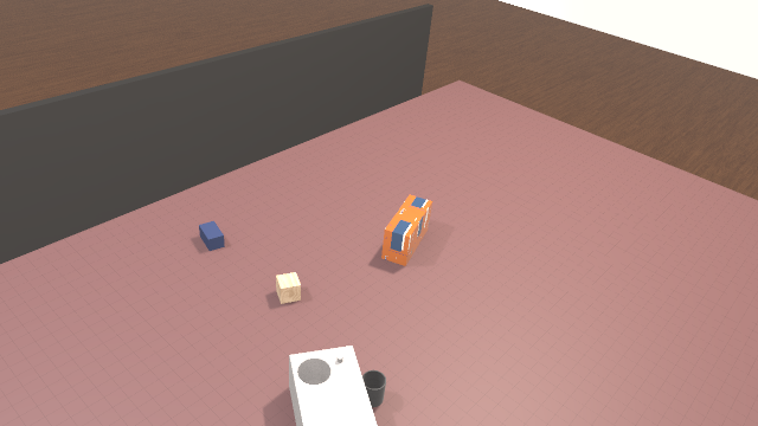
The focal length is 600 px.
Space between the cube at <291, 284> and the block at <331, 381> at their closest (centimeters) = 16.4
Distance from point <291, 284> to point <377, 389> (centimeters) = 24.1
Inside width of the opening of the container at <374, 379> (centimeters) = 3.0
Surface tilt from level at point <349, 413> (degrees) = 0
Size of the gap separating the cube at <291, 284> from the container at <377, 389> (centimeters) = 20.1
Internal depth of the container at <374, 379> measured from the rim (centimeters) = 3.5
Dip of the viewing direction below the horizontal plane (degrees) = 35
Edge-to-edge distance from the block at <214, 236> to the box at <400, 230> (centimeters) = 27.9
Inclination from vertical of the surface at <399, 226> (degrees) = 89
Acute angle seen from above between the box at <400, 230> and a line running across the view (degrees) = 67
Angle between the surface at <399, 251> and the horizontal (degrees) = 90
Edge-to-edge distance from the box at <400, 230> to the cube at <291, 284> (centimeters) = 16.8
